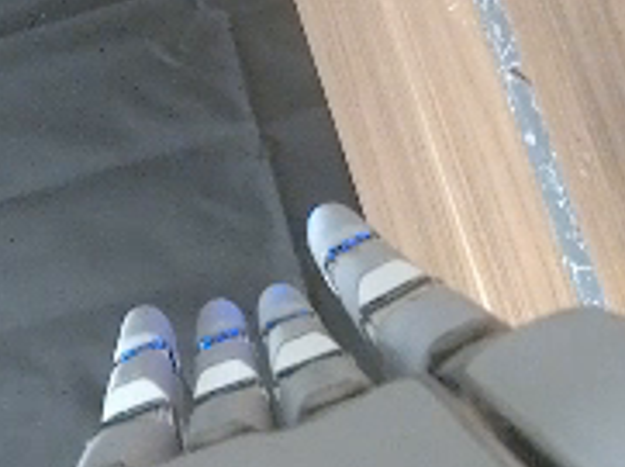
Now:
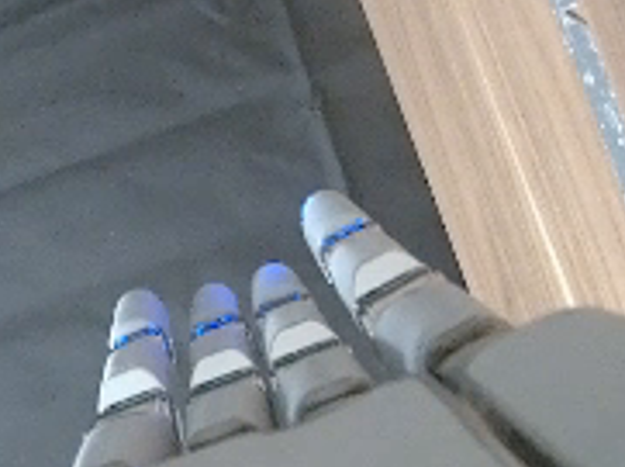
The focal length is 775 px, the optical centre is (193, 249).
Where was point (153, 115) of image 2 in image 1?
[98, 155]
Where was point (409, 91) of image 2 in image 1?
[356, 148]
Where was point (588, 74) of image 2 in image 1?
[530, 134]
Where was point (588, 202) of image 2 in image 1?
[528, 265]
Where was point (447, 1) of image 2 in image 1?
[395, 57]
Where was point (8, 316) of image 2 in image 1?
out of view
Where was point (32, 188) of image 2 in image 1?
out of view
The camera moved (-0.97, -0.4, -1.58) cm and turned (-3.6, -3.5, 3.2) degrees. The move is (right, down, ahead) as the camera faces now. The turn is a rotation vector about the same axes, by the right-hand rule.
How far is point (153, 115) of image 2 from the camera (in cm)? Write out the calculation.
Match in image 1: (98, 155)
Lens distortion: small, but non-square pixels can throw off triangulation
Depth by eye ≈ 56.9 cm
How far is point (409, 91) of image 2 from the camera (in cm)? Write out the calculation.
Match in image 1: (356, 148)
Lens distortion: small, but non-square pixels can throw off triangulation
Depth by eye ≈ 52.6 cm
